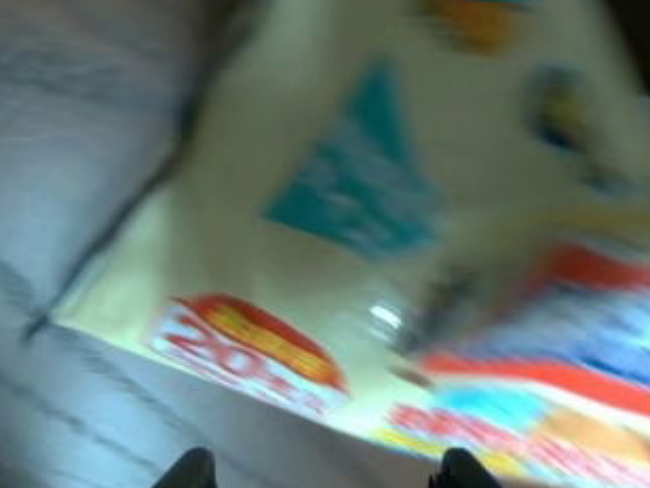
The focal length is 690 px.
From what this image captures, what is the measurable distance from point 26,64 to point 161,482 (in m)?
0.099

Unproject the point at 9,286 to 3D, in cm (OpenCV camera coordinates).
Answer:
(-7.2, 1.0, 15.6)

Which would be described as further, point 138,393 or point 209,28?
point 138,393

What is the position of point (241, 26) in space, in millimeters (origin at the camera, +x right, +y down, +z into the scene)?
(-18, -46, 145)

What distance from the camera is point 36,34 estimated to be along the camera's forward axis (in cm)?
14.1

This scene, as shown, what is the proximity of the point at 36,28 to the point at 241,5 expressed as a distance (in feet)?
0.139

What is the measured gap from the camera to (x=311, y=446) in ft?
0.583

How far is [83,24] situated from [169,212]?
43 millimetres

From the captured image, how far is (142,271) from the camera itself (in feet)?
0.510

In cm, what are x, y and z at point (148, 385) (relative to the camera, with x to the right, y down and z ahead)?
(-4.3, 3.5, 16.7)

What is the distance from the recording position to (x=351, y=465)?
0.181 metres

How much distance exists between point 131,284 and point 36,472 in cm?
5.8

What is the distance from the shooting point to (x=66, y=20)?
0.141 m

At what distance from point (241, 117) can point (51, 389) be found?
3.17 inches

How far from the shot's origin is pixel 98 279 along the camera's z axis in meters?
0.157

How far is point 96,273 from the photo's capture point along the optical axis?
0.157 metres

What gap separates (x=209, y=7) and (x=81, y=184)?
0.156 ft

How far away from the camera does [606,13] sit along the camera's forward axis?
154mm

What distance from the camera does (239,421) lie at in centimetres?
17.3
